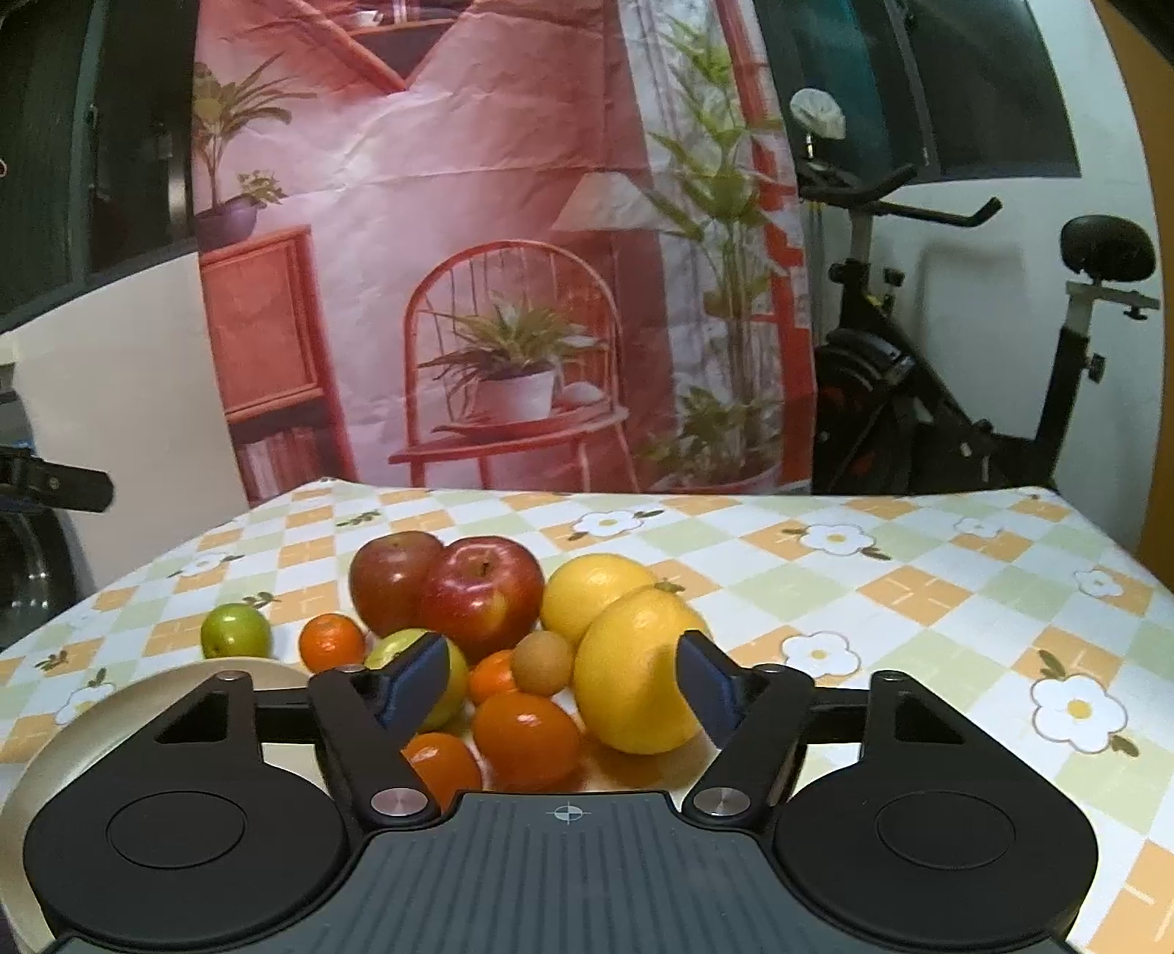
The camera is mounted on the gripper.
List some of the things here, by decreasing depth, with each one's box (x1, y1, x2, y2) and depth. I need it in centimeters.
black exercise bike: [797, 159, 1161, 495], 106.8 cm
printed backdrop curtain: [193, 0, 814, 501], 88.7 cm
red apple: [349, 531, 444, 638], 27.9 cm
green lime: [200, 603, 272, 658], 25.4 cm
red apple: [419, 536, 544, 663], 24.5 cm
yellow lemon: [540, 553, 657, 649], 24.1 cm
small brown round fruit: [511, 630, 575, 696], 19.9 cm
yellow lemon: [573, 583, 709, 754], 17.8 cm

